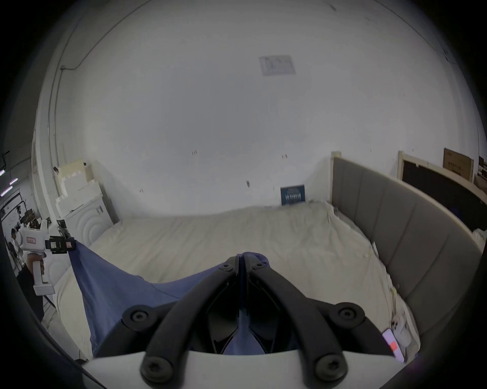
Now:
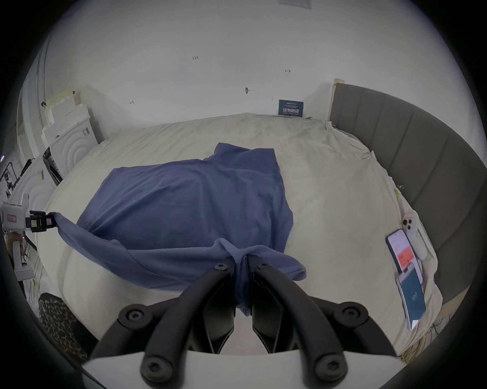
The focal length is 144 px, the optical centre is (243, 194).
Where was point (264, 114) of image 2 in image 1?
[268, 207]
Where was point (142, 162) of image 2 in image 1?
[160, 278]
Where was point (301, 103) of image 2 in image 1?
[302, 187]
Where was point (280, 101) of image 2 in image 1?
[281, 189]
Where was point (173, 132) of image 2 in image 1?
[184, 236]
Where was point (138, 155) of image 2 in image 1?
[155, 267]
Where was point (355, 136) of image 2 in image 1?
[357, 223]
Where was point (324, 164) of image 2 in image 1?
[323, 283]
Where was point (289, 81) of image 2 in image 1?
[287, 167]
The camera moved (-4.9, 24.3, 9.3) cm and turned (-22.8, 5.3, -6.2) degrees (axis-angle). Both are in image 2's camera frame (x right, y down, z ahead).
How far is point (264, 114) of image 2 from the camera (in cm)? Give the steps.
Match in image 1: (268, 207)
Lens distortion: too large to triangulate
Estimated depth ≈ 87.7 cm
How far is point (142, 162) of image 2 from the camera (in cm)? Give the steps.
Match in image 1: (160, 278)
Lens distortion: too large to triangulate
Estimated depth ≈ 47.1 cm
